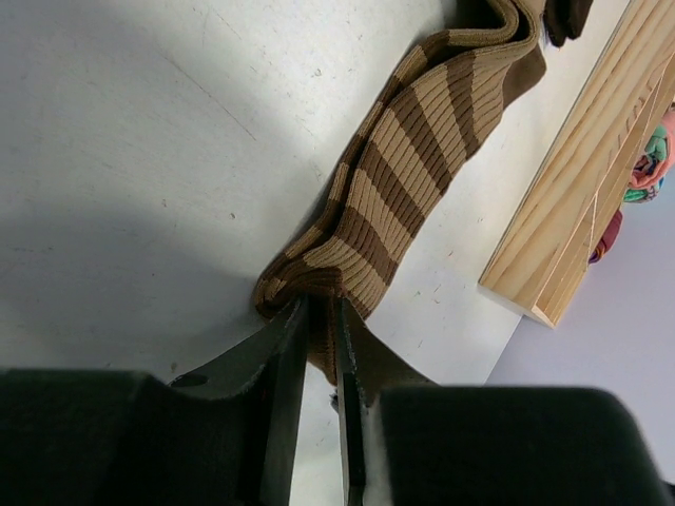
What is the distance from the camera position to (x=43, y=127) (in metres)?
0.076

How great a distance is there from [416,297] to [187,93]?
20.3 centimetres

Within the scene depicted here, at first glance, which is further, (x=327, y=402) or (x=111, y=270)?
(x=327, y=402)

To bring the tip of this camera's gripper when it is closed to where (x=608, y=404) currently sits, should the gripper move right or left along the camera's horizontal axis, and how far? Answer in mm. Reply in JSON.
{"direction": "right", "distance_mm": 28}

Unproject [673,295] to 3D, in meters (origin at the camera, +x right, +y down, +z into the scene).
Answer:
(0.536, 0.063, 0.648)

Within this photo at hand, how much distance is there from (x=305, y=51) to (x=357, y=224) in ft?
0.205

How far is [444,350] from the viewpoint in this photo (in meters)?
0.383

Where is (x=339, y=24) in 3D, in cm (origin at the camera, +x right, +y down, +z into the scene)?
(0.1, -6.7, 11.9)

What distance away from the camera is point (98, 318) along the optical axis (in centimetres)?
10.2

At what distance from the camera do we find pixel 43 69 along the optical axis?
73 millimetres

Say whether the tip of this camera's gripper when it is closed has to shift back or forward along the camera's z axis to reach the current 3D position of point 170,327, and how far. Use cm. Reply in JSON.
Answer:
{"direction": "back", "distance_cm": 2.8}

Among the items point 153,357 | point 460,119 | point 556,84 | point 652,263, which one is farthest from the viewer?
point 652,263

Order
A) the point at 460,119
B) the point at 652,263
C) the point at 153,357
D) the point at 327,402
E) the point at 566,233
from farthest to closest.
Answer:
1. the point at 652,263
2. the point at 566,233
3. the point at 327,402
4. the point at 460,119
5. the point at 153,357

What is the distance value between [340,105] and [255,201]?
0.139ft

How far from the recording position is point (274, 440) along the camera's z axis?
0.265ft

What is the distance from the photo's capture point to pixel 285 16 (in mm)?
104

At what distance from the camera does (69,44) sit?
0.242 feet

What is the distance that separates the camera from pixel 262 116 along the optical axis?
11.3cm

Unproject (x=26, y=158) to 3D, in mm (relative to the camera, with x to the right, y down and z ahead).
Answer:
(-58, -18, 76)

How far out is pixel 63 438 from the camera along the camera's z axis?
3.1 centimetres

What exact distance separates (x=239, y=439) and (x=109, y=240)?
6.4cm

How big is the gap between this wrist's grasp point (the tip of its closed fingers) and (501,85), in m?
0.124

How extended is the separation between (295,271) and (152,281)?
4.8cm

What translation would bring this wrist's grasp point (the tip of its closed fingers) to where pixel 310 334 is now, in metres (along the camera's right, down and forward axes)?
(-0.004, 0.012, 0.007)

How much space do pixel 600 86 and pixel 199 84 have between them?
37.5 centimetres

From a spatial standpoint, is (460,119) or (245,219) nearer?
(245,219)

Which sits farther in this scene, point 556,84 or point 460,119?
point 556,84
